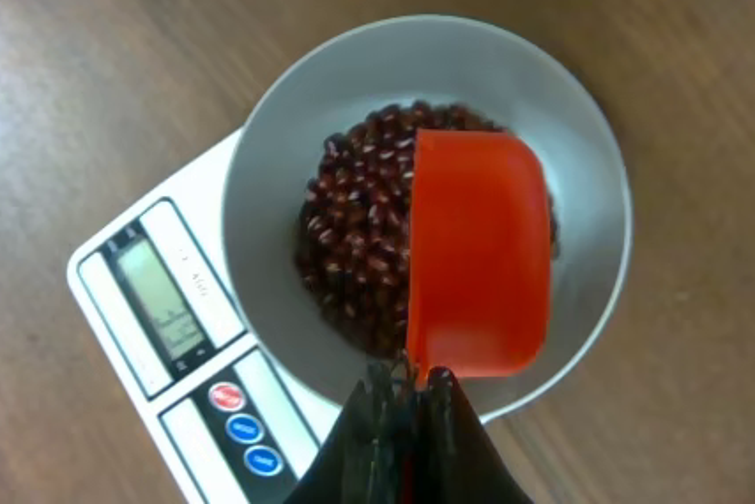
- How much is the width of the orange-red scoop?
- ~2.6 centimeters
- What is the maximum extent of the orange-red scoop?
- ~4.8 centimeters
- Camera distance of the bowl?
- ~19.1 centimeters
